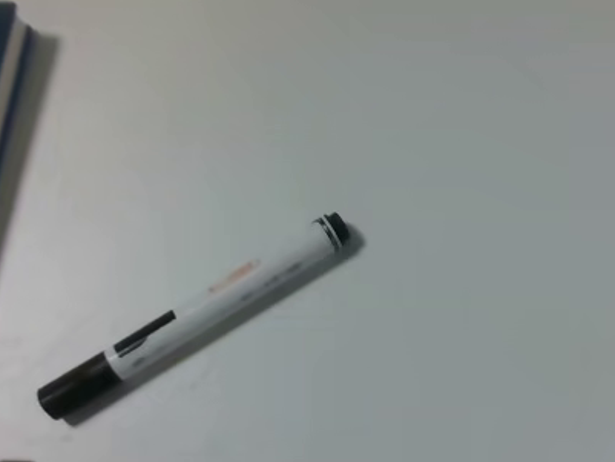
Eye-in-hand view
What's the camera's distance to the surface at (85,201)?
Approx. 420 mm
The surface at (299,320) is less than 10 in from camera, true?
No
